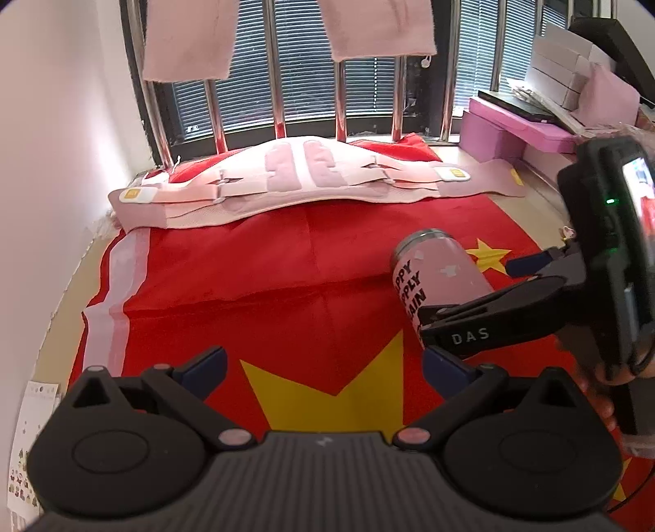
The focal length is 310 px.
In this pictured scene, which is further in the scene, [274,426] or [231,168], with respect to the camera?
[231,168]

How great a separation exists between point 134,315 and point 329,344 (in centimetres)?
23.1

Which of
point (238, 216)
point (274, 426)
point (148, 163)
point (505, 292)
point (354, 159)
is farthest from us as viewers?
point (148, 163)

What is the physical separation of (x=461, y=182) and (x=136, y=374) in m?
0.584

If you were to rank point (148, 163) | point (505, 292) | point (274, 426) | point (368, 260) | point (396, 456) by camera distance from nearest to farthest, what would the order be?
point (396, 456) → point (505, 292) → point (274, 426) → point (368, 260) → point (148, 163)

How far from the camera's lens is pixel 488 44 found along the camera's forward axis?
0.525 meters

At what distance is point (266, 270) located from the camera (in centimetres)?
35.4

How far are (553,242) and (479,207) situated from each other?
14.2cm

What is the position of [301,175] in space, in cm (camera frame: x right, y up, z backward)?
(-4.0, 15.9, -48.1)

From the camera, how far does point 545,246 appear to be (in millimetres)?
385

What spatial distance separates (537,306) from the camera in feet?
0.379

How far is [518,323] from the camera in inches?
4.84

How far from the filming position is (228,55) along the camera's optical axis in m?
0.397

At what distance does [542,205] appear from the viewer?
0.468m

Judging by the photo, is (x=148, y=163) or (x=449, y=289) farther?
(x=148, y=163)

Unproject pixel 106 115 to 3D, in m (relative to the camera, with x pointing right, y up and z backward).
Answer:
(-0.499, 0.357, -0.488)

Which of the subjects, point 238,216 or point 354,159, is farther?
point 354,159

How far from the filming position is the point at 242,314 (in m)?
0.319

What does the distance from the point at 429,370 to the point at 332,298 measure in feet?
0.674

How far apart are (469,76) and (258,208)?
2.149 feet

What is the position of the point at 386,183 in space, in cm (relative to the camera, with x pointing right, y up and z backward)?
(10.0, 15.0, -48.6)

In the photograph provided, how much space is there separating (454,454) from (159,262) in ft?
1.349

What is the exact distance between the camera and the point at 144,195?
1.474ft
